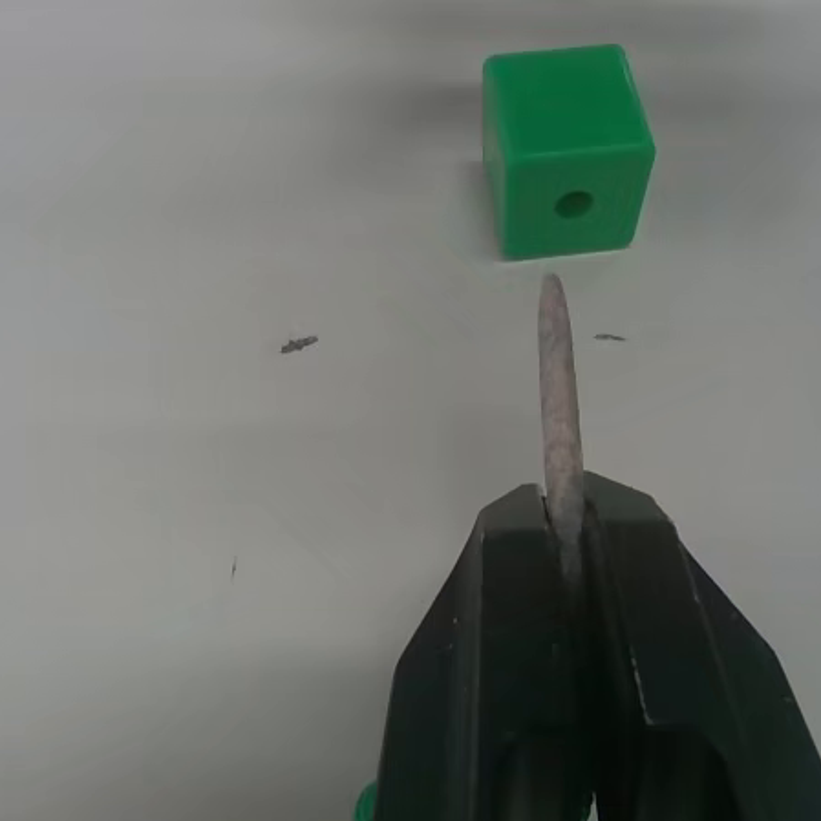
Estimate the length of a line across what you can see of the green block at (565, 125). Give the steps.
True size ≈ 4.0 cm
Opposite edges: (558, 50), (578, 254)
Size in pixels = √((578 - 558)² + (254 - 50)²) = 205 px
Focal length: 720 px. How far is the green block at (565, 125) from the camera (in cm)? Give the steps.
Depth = focal length × true size / size in pixels = 720 × 4.0 / 205 = 14.0 cm
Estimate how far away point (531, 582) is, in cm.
6.6
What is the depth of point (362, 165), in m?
0.17
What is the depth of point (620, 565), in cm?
6.9
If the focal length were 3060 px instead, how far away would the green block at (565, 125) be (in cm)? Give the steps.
Depth = focal length × true size / size in pixels = 3060 × 4.0 / 205 = 59.7 cm
